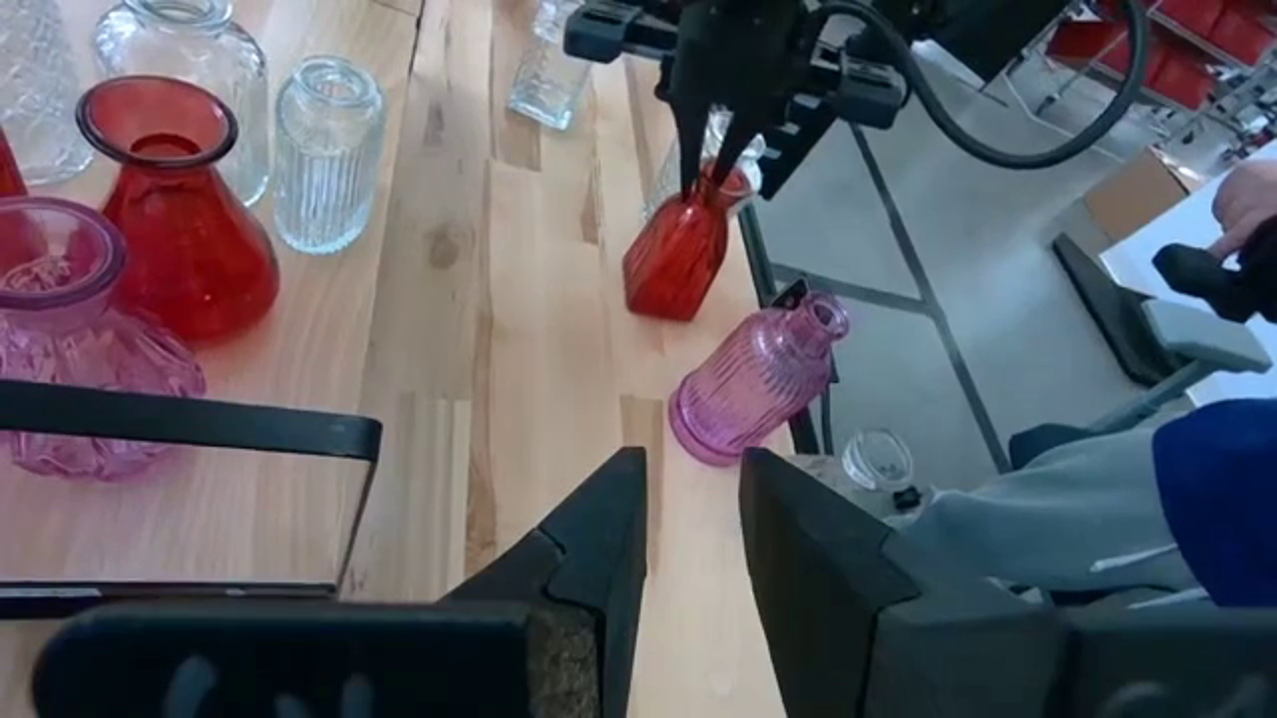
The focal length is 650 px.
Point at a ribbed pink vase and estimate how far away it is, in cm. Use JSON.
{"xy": [761, 377], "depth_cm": 36.2}
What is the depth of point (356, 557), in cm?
30.5
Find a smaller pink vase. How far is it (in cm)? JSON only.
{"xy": [76, 346], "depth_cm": 18.7}
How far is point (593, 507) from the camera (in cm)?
8.0
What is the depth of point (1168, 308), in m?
1.081
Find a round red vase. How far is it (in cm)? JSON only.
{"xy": [202, 272], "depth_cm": 25.4}
